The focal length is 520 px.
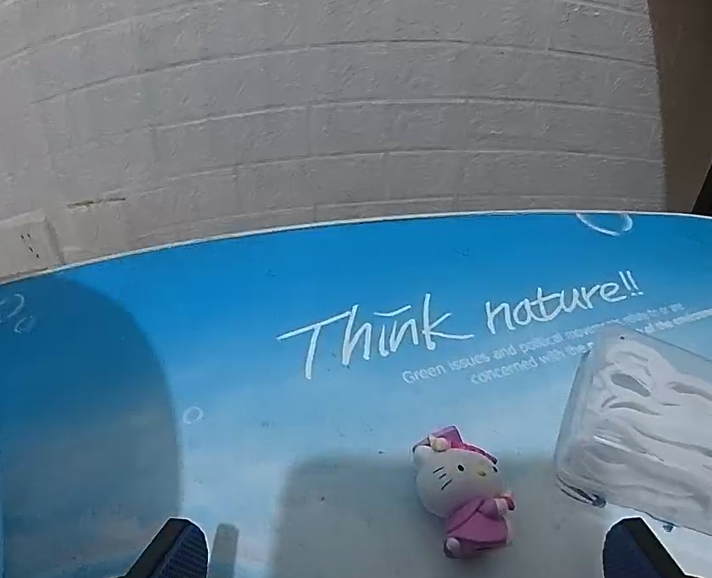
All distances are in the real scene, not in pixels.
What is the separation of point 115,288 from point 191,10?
45.3cm

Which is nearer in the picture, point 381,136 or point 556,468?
point 556,468

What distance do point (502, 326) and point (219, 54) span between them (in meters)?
0.524

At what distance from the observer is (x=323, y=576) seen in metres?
0.118

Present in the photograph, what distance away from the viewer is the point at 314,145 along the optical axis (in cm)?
65.8

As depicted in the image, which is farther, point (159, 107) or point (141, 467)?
point (159, 107)

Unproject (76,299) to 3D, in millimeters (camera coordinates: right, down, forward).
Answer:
(-128, 0, 212)

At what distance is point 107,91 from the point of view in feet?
1.849

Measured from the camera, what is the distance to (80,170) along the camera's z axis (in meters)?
0.625

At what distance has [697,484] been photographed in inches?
4.61

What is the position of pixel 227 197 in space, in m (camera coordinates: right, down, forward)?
(-0.176, -0.129, 0.691)

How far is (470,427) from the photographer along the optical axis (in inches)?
6.05

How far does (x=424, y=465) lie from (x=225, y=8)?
0.572 metres

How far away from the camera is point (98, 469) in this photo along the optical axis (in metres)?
0.144

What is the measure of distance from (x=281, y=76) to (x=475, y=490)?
577mm

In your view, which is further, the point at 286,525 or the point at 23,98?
the point at 23,98

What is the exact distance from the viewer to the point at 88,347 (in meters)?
0.188

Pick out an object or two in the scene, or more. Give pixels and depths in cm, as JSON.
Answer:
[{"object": "small white-and-pink cat figurine", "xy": [464, 490], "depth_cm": 11.8}, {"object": "white brick wall", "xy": [281, 19], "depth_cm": 54.3}]
